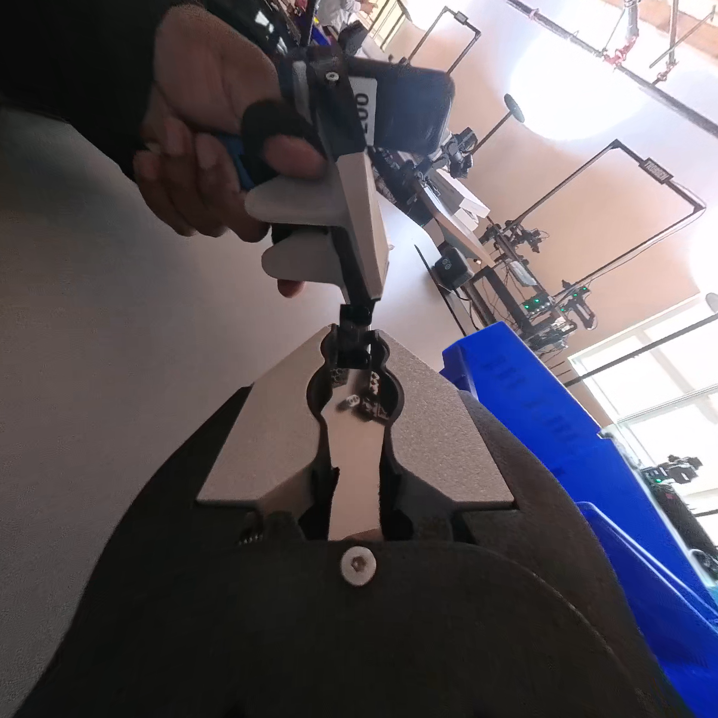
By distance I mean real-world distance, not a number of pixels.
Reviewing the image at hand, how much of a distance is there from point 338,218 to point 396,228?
58.7 centimetres

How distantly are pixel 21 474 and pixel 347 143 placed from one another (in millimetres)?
180

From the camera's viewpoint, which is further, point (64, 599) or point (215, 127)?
point (215, 127)

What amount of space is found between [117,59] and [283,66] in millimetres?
82

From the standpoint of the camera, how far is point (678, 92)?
114.20 inches

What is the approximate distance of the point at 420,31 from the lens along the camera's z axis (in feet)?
14.307

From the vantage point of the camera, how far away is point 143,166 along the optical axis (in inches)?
6.33

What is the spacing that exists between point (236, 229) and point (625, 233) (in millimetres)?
4105

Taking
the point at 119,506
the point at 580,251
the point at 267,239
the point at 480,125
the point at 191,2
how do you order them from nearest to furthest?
1. the point at 119,506
2. the point at 191,2
3. the point at 267,239
4. the point at 580,251
5. the point at 480,125

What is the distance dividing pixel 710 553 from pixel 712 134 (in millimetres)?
3486

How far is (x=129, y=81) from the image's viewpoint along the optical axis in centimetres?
15.6

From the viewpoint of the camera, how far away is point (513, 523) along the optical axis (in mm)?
61

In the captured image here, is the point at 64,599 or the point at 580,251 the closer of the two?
the point at 64,599

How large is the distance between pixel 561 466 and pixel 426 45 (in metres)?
5.998

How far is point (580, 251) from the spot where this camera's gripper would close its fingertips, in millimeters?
4051

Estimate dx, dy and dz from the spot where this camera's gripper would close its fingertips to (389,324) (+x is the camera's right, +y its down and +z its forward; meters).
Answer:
(0.040, -0.029, 0.227)

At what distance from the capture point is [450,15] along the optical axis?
4023 millimetres

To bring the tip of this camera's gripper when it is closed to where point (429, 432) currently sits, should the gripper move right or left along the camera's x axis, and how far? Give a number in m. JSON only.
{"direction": "right", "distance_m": 0.020}

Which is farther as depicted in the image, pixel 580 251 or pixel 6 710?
pixel 580 251

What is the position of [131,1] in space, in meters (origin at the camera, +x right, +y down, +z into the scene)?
(-0.109, -0.172, 0.145)

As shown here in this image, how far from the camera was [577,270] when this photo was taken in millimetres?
3237

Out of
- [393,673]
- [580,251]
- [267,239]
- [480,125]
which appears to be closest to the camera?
[393,673]

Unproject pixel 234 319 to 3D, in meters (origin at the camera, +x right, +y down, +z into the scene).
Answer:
(-0.088, -0.027, 0.211)

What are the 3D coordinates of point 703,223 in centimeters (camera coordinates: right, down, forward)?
(313.7, -123.9, 274.5)

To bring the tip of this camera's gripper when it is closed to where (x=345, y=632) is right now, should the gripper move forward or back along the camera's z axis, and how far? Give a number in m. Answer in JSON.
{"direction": "back", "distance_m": 0.110}

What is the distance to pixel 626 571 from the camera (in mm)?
208

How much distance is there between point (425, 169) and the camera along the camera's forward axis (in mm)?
1345
